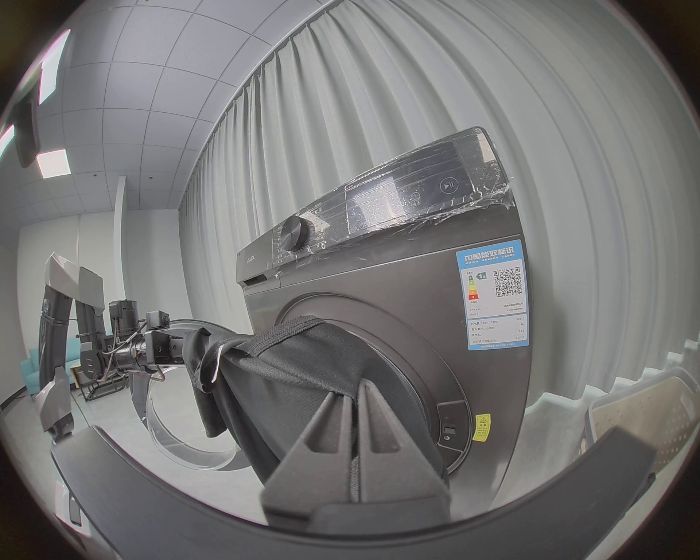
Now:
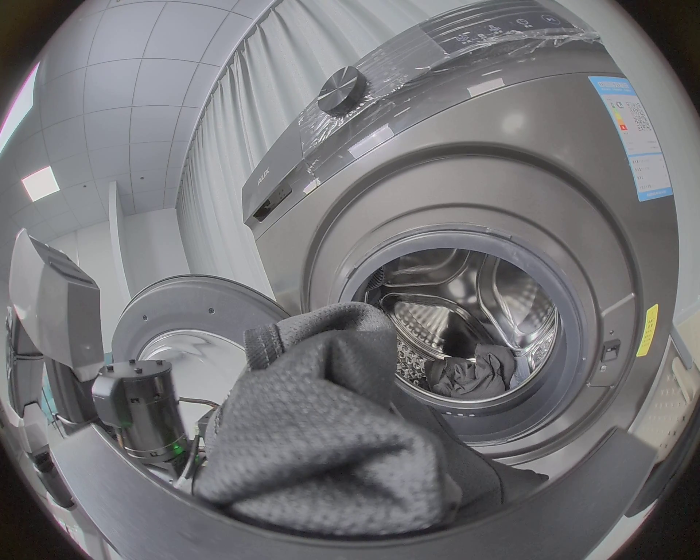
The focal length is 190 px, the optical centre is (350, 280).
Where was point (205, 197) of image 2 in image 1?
[208, 212]
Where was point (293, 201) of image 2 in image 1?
[266, 287]
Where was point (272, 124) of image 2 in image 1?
[274, 165]
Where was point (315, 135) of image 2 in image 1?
[279, 256]
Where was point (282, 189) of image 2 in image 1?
[261, 275]
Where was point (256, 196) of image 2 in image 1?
[245, 270]
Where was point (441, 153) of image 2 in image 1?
[340, 295]
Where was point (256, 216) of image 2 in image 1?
[245, 282]
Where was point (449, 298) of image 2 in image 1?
hidden
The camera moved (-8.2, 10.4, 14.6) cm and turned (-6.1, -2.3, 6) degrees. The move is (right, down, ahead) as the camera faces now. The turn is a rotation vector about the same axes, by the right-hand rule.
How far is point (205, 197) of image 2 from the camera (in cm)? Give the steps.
Match in image 1: (208, 212)
Lens distortion: too large to triangulate
Estimated depth ≈ 182.6 cm
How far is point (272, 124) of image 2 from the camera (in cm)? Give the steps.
Match in image 1: (274, 165)
Lens distortion: too large to triangulate
Estimated depth ≈ 90.0 cm
